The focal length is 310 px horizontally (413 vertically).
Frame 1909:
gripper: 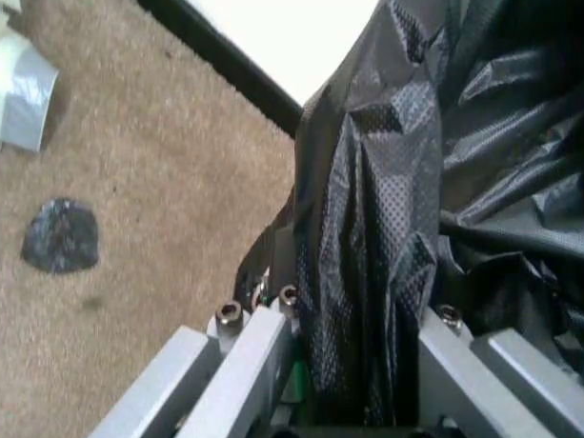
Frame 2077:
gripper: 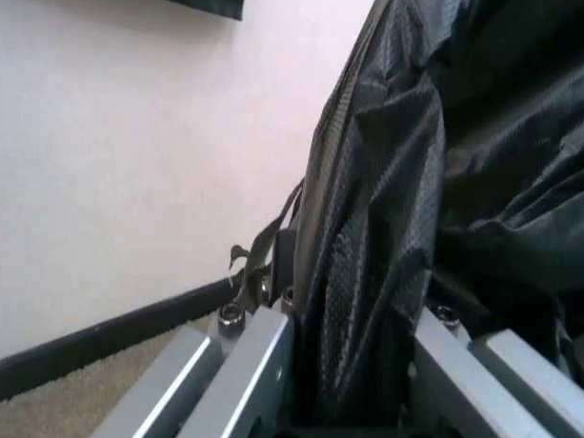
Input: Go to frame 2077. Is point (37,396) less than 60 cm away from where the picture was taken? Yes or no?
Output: yes
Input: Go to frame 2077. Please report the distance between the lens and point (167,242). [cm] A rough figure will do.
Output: 48
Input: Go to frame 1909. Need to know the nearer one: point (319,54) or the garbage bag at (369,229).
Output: garbage bag at (369,229)
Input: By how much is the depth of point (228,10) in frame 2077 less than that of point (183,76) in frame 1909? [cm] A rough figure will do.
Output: 7
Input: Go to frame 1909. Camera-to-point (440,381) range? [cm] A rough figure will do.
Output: 7
